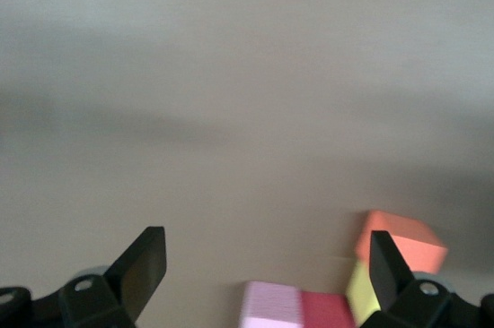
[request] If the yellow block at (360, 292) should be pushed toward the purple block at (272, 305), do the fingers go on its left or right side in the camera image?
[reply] right
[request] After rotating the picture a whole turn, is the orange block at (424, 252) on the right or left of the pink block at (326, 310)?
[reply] right
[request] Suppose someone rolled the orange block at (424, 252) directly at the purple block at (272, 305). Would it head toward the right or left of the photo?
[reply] left
